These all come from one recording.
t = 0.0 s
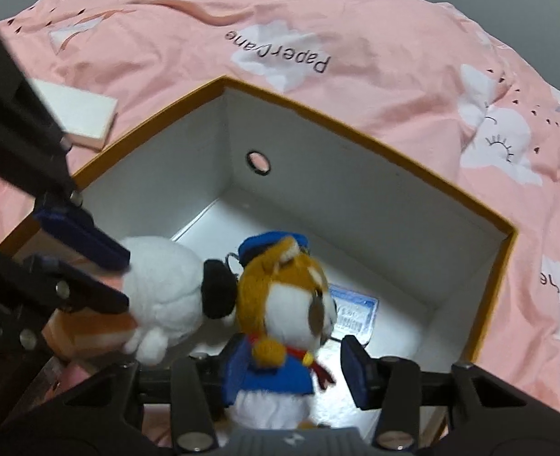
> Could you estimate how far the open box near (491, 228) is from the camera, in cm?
17.1 cm.
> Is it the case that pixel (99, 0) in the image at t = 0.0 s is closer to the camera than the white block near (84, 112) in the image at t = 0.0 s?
Nope.
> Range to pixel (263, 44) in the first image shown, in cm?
Somewhere near 42.0 cm.
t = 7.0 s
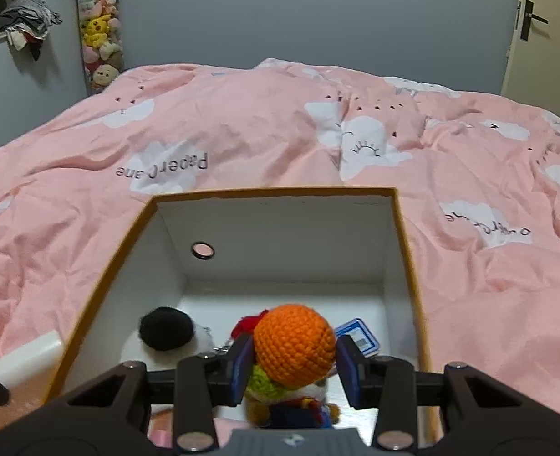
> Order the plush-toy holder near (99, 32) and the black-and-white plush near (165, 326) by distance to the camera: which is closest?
It's the black-and-white plush.
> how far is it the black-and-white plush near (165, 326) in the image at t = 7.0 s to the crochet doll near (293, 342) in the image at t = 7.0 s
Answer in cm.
About 12.0 cm apart.
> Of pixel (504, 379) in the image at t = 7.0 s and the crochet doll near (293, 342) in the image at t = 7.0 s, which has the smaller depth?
That's the crochet doll near (293, 342) in the image at t = 7.0 s.
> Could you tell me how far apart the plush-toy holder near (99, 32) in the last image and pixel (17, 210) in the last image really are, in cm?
I'd say 184.9 cm.
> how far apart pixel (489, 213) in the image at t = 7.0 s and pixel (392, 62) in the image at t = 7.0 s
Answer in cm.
Roughly 150.0 cm.
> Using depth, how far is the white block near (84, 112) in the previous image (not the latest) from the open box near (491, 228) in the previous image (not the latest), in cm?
Around 37.1 cm, point to point.
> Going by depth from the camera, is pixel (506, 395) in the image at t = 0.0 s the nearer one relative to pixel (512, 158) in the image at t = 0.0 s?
Yep.
